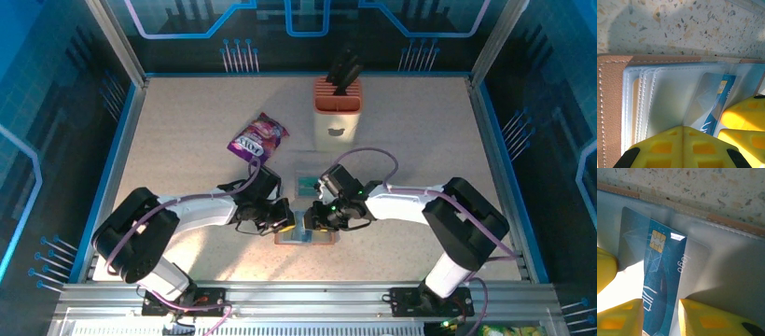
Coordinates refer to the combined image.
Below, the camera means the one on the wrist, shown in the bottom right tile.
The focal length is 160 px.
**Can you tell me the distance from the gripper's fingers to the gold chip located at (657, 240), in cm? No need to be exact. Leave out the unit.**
4

